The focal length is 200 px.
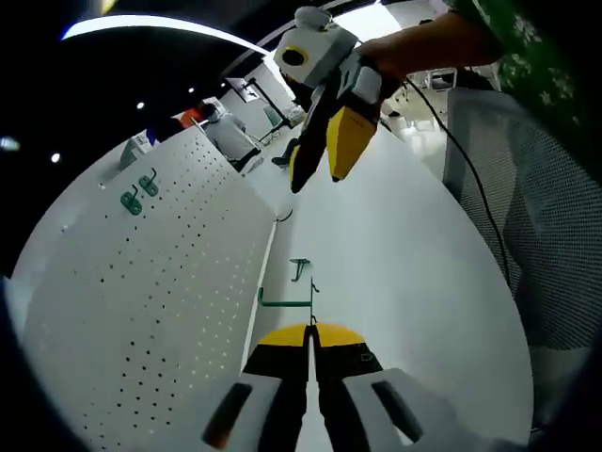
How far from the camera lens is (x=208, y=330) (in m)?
0.27

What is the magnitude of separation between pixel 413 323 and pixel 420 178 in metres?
0.28

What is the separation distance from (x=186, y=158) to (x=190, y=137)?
0.236ft

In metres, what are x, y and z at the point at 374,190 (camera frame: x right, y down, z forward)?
(0.148, -0.089, 0.416)

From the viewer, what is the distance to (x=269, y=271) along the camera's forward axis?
1.464 feet

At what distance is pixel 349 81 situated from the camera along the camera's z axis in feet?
0.38

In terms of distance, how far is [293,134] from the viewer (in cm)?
150.6

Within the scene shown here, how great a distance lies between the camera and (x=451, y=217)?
25.4cm

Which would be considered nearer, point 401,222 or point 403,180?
point 401,222

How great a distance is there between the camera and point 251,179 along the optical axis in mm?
1218

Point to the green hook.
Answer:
[285, 303]

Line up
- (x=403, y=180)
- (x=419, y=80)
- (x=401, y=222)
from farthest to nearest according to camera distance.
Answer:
(x=419, y=80) > (x=403, y=180) > (x=401, y=222)

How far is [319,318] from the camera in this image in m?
0.29

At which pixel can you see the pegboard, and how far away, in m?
[141,282], 0.205 m

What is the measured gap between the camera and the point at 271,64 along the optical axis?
12.158 ft

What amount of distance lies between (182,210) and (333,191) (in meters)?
0.37

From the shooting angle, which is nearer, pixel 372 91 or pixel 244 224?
pixel 372 91

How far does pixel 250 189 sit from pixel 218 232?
196 millimetres

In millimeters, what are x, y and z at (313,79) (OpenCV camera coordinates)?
(7, -165, 171)
